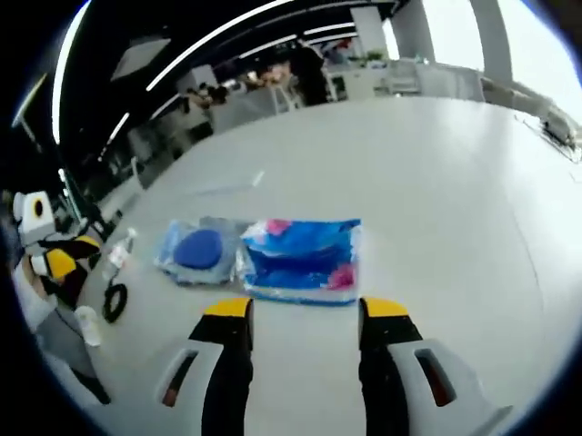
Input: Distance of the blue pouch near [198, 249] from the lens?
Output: About 26.5 cm from the camera.
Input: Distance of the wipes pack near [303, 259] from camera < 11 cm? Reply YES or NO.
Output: NO
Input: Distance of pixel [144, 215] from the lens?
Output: I'd estimate 49.2 cm.
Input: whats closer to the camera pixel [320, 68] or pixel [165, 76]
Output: Pixel [320, 68].
